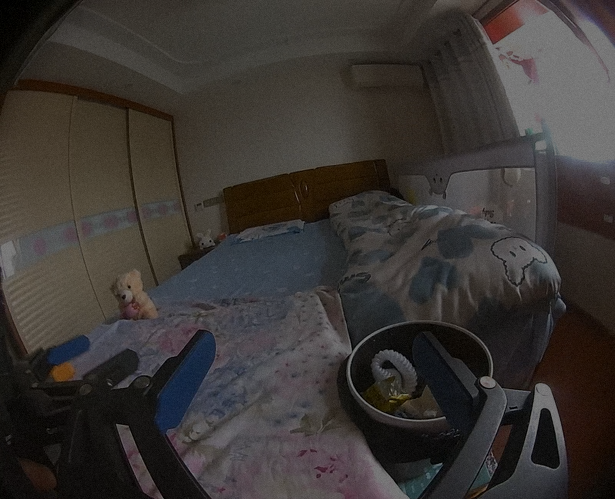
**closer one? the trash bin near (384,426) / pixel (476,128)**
From the camera's viewpoint, the closer of the trash bin near (384,426) and pixel (476,128) is the trash bin near (384,426).

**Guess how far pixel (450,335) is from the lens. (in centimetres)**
Pixel (450,335) appears at a camera distance of 30.6 centimeters.

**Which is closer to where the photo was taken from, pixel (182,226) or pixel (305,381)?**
Pixel (182,226) and pixel (305,381) differ in depth, and the closer of them is pixel (305,381).

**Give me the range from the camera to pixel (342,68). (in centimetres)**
In camera coordinates, pixel (342,68) has a depth of 191.2 centimeters.

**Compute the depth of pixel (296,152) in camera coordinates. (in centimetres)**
In this image, the depth of pixel (296,152) is roughly 226.8 centimeters.

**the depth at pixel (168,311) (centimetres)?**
From the viewpoint of this photo, pixel (168,311) is 73.0 centimeters away.

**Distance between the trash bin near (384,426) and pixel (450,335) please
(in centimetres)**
As the crow flies, the trash bin near (384,426) to pixel (450,335) is 18.7 centimeters.

